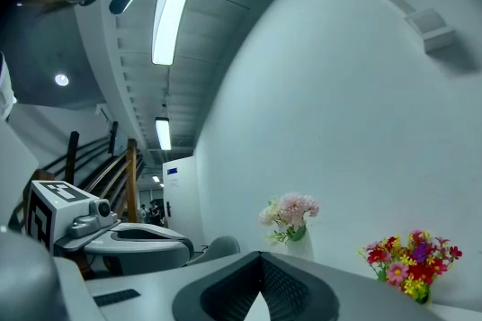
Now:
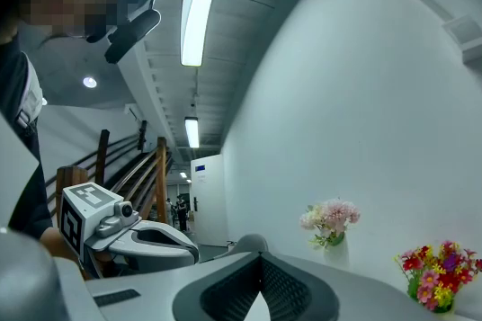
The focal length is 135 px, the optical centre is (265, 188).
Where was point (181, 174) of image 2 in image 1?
[153, 179]
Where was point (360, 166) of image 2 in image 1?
[320, 161]
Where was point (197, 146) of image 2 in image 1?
[169, 148]
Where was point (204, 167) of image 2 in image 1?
[176, 170]
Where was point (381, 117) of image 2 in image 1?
[340, 111]
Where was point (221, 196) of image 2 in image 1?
[195, 199]
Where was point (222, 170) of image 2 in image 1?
[195, 172]
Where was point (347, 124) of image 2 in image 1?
[308, 120]
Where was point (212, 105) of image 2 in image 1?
[184, 106]
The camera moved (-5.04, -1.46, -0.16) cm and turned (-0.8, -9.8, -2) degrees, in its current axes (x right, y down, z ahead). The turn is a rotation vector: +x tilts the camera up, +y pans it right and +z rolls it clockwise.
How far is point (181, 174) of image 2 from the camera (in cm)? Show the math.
Same point in image 1: (153, 179)
Lens distortion: too large to triangulate
Depth ≈ 359.5 cm
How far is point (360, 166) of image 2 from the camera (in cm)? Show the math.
Same point in image 1: (320, 161)
Lens distortion: too large to triangulate
Depth ≈ 35.2 cm
